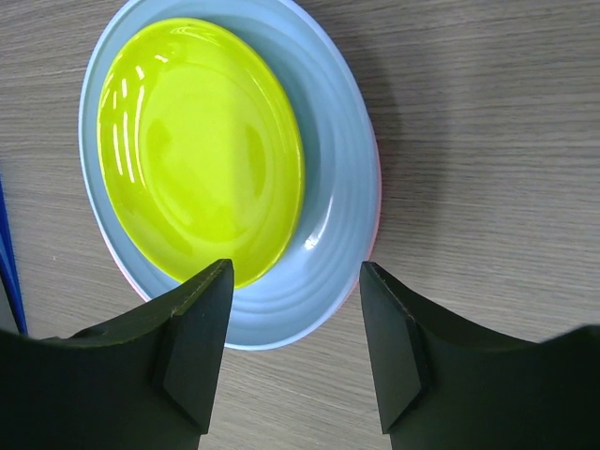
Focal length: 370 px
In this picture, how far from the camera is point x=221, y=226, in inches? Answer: approx. 8 inches
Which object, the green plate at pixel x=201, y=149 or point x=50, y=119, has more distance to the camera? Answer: point x=50, y=119
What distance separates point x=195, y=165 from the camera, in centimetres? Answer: approx. 21 centimetres
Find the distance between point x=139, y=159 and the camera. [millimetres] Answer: approx. 226 millimetres
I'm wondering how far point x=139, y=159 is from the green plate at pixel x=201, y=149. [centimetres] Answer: approx. 5 centimetres
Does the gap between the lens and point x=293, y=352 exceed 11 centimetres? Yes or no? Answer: yes
